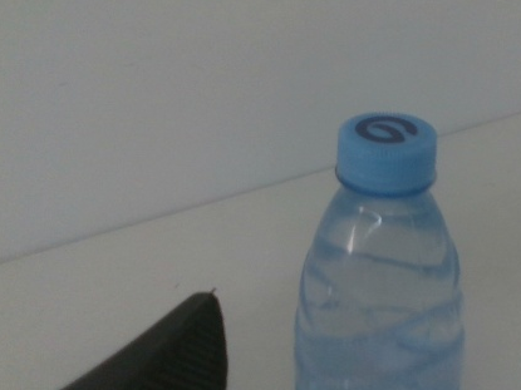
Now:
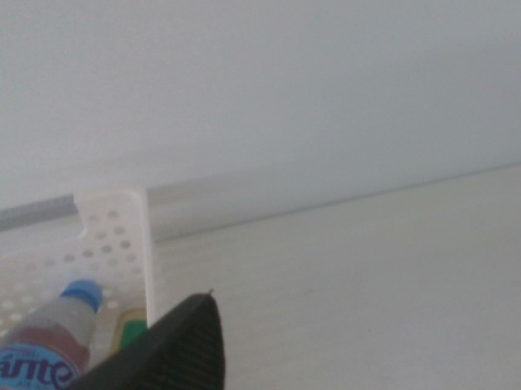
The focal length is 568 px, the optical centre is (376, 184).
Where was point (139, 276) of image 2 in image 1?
out of view
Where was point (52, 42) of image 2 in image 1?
out of view
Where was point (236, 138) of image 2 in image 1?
out of view
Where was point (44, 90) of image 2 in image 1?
out of view
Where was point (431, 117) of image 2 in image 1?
[90, 102]
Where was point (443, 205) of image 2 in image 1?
[140, 257]
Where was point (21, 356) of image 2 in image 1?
out of view
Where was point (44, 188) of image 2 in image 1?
out of view
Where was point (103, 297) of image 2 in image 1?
out of view
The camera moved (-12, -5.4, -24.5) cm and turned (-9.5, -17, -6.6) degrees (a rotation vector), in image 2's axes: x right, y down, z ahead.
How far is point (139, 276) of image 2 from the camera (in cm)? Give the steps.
In image 1: out of view, so can't triangulate
Depth by eye ≈ 52.3 cm
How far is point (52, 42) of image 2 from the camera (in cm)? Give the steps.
In image 1: out of view, so can't triangulate
Depth by eye ≈ 46.6 cm
